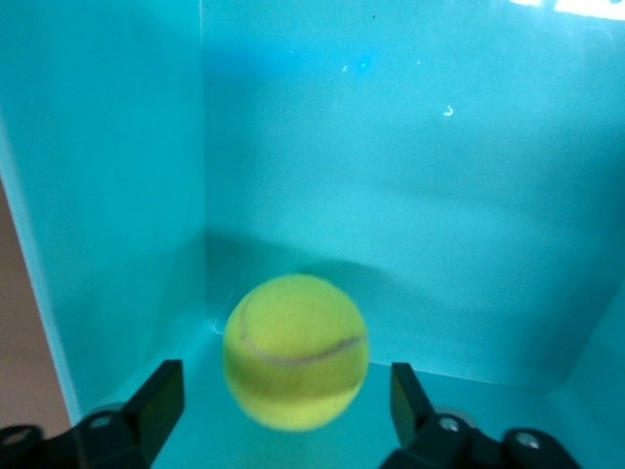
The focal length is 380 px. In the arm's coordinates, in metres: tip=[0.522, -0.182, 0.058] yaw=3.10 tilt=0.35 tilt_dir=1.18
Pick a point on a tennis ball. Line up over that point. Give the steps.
Tennis ball: at (296, 347)
Spot straight below the gripper: (289, 373)
Error right in the picture ~ 0.003 m
Error up in the picture ~ 0.011 m
Picture right, in the arm's axes = (cos(yaw), sin(yaw)) = (cos(3.10), sin(3.10)) = (-0.999, 0.042)
Picture up, in the arm's axes = (-sin(yaw), cos(yaw)) = (-0.042, -0.999)
Move = error right * picture right + error up * picture up = 0.003 * (-0.999, 0.042) + 0.011 * (-0.042, -0.999) = (-0.003, -0.011) m
Goal = tip + move = (0.522, -0.182) + (-0.003, -0.011) = (0.519, -0.193) m
Length of the move = sqrt((-0.003)**2 + (-0.011)**2) = 0.011 m
Lined up already (within 0.02 m)? 0.011 < 0.02, so yes
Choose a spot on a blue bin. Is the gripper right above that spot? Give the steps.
Blue bin: at (420, 155)
Spot straight below the gripper: (289, 373)
Error right in the picture ~ 0.055 m
Error up in the picture ~ 0.082 m
Picture right, in the arm's axes = (cos(yaw), sin(yaw)) = (cos(3.10), sin(3.10)) = (-0.999, 0.042)
Picture up, in the arm's axes = (-sin(yaw), cos(yaw)) = (-0.042, -0.999)
Move = error right * picture right + error up * picture up = 0.055 * (-0.999, 0.042) + 0.082 * (-0.042, -0.999) = (-0.058, -0.080) m
Goal = tip + move = (0.522, -0.182) + (-0.058, -0.080) = (0.464, -0.262) m
Length of the move = sqrt((-0.058)**2 + (-0.080)**2) = 0.099 m
Lined up (within 0.02 m)? 0.099 >= 0.02, so no
